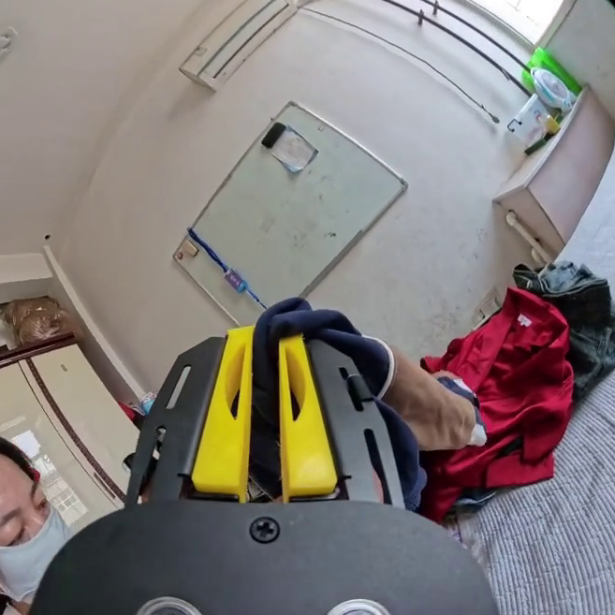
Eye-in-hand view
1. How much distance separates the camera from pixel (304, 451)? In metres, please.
0.064 metres
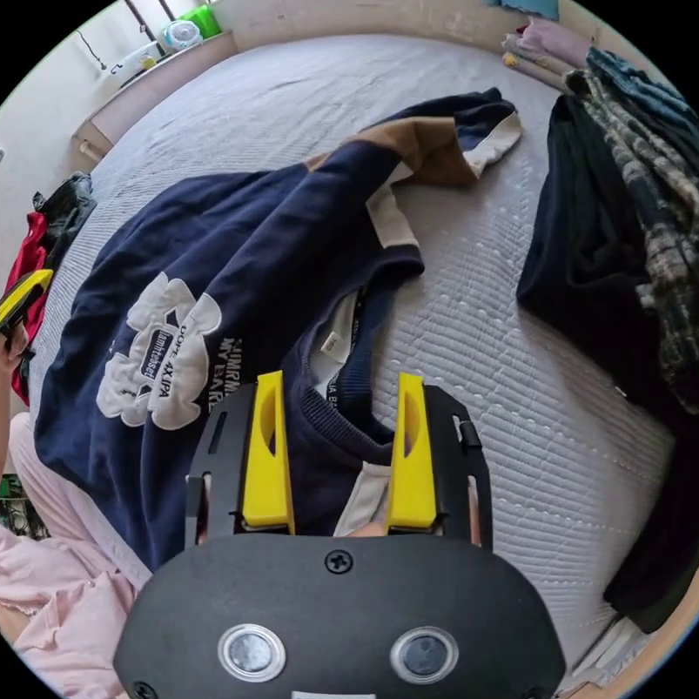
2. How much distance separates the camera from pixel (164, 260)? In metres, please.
0.206 metres
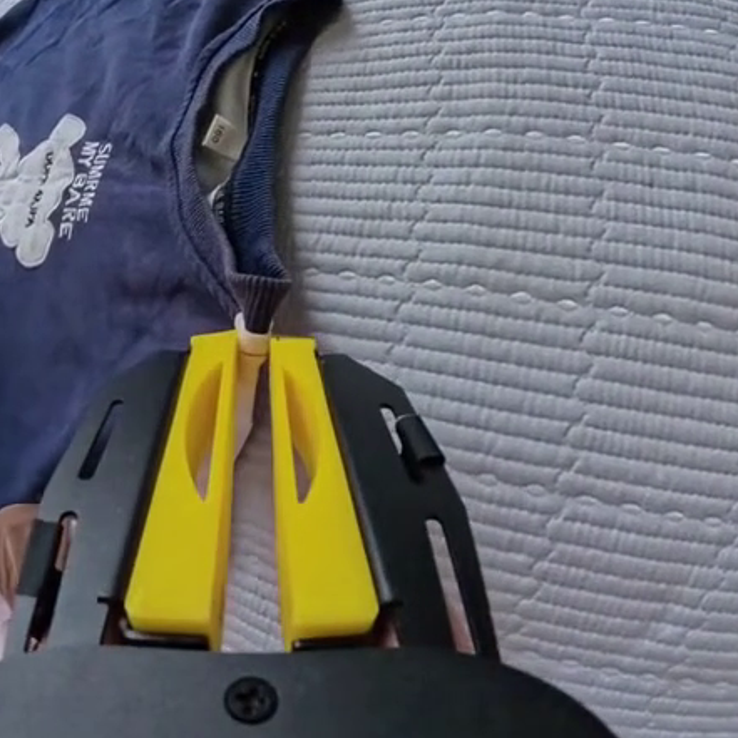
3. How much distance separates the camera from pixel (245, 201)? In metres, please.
0.183 metres
